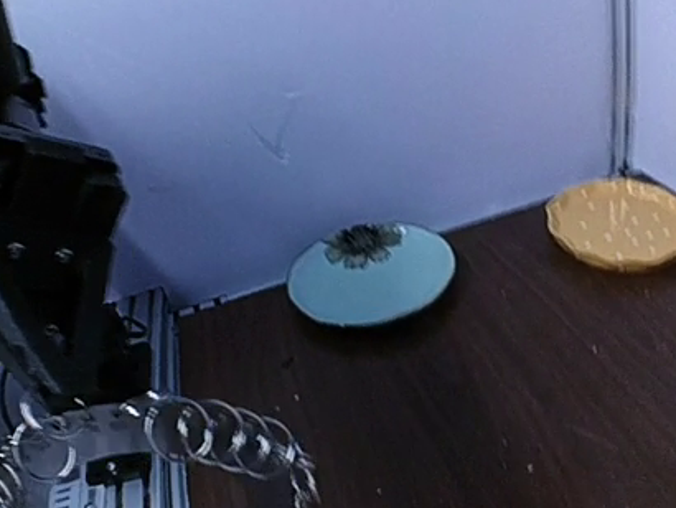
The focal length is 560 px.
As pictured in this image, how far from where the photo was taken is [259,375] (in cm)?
57.7

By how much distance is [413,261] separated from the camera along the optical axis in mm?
665

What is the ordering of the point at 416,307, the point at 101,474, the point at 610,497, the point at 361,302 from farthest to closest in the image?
the point at 361,302 > the point at 416,307 > the point at 101,474 > the point at 610,497

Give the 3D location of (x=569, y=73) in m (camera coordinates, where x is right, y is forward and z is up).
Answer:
(0.328, 0.730, 0.263)

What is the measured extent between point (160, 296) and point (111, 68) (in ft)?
1.006

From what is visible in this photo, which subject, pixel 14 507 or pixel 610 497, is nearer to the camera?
pixel 14 507

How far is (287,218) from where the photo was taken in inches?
29.34

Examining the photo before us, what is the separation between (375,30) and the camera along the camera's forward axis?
2.127ft

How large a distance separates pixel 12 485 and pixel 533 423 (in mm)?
412

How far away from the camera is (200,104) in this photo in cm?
64.8

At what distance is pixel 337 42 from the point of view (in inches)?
25.41

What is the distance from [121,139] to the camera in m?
0.642

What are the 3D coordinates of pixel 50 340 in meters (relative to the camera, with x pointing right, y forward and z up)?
(-0.101, 0.178, -0.029)

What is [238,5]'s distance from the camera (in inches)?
23.61

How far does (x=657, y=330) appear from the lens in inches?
19.69

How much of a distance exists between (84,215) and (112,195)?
1.4 centimetres

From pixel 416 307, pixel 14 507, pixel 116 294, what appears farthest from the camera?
pixel 116 294

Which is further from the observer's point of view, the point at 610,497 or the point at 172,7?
the point at 172,7

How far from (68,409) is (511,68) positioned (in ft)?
2.295

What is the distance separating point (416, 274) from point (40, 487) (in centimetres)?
51.8

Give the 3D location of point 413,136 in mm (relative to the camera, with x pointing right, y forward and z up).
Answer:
(98, 728, 157)

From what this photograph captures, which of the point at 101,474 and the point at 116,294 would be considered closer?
the point at 101,474

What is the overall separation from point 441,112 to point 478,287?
24.9 centimetres
